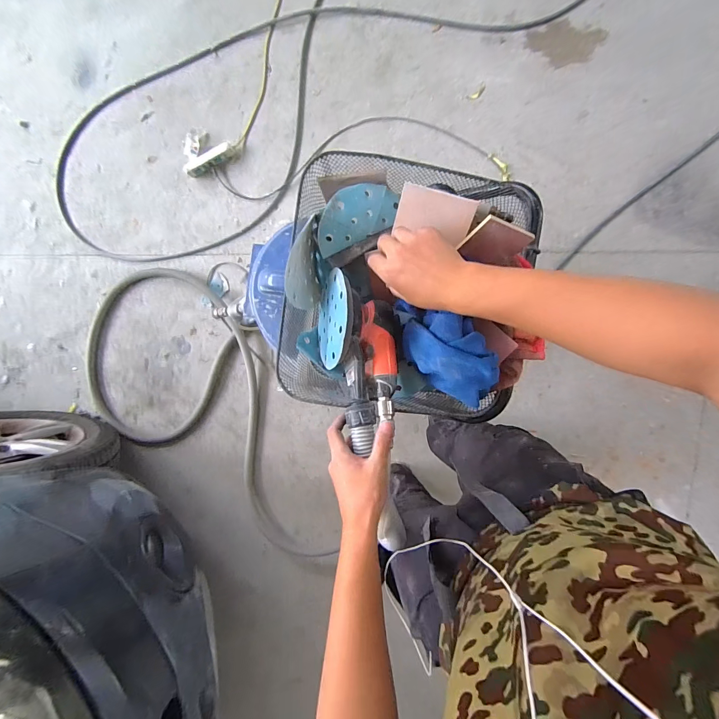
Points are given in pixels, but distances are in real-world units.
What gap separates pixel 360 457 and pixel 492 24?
5.248 feet

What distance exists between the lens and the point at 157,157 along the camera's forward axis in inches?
52.44

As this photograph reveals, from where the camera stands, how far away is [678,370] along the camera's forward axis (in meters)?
0.273

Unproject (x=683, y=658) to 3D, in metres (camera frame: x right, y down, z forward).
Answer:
(0.176, 0.162, 0.184)

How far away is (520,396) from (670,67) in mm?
1220

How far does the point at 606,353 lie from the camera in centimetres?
30.9

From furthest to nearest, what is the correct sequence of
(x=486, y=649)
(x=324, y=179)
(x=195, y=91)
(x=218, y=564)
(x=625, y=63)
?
(x=218, y=564) → (x=195, y=91) → (x=625, y=63) → (x=324, y=179) → (x=486, y=649)

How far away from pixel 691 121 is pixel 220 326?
5.886ft

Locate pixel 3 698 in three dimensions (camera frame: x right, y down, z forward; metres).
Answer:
(-0.730, 0.696, 0.696)

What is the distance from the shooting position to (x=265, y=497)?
1360 mm

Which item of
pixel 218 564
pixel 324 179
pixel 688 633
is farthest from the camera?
pixel 218 564

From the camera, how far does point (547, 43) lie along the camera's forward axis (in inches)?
48.19

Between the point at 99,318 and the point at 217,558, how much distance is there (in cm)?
110.5

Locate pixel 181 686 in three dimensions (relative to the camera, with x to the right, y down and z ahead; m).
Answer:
(-0.429, 0.787, 0.817)

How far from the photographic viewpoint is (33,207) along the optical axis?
4.514 feet

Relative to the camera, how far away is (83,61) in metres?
1.349

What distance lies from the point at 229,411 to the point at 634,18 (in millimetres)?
1992

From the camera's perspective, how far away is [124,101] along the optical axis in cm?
135.7

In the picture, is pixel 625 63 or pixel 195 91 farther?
pixel 195 91

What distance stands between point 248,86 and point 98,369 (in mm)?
1250

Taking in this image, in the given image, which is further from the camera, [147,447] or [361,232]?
[147,447]

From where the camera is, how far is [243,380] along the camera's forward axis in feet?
4.374

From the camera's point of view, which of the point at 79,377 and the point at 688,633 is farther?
the point at 79,377
